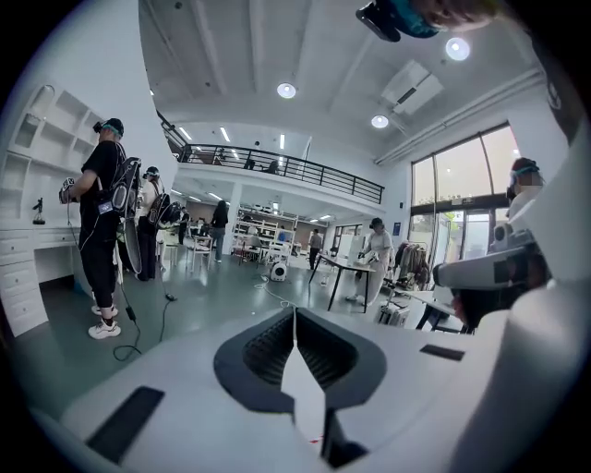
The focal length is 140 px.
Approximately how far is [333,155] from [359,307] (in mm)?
5714

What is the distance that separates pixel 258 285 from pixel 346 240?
5.080 metres

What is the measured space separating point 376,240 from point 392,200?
342.7 cm

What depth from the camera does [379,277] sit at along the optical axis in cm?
231.7

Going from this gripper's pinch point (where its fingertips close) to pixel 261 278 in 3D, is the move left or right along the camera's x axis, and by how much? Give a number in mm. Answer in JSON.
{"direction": "left", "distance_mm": 742}

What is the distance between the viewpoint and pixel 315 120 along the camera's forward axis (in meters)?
4.592

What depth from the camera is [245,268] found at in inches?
135.38

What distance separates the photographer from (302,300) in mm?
2257

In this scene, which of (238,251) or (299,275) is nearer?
(299,275)

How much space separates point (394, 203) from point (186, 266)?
21.824ft

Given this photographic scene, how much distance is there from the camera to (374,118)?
3265mm

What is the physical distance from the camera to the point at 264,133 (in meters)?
5.830

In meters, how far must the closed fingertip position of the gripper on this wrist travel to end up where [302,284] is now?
3.220

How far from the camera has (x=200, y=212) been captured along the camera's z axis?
736.6 centimetres

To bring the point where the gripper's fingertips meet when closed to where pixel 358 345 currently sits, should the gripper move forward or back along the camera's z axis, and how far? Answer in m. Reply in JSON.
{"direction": "back", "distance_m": 0.031}

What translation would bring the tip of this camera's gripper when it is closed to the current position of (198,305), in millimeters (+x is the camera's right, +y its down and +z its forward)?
(-1213, 790, 1318)

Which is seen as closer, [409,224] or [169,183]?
[169,183]

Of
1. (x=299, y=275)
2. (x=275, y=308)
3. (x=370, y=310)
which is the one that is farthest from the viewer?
(x=299, y=275)

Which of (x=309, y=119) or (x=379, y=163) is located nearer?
(x=309, y=119)

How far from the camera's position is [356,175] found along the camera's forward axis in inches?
208.26

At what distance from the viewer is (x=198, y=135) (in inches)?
235.26

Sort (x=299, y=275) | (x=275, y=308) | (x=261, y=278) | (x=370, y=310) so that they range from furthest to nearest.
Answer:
(x=299, y=275), (x=261, y=278), (x=370, y=310), (x=275, y=308)

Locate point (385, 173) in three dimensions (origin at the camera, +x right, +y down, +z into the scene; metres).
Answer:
(3.977, -2.840, 5.137)

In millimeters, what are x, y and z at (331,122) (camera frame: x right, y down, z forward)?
(1479, -4718, 4611)

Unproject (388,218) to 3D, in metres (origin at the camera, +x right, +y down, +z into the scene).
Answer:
(3.589, -0.745, 4.723)

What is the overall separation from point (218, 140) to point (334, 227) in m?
8.376

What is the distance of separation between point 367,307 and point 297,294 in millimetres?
1404
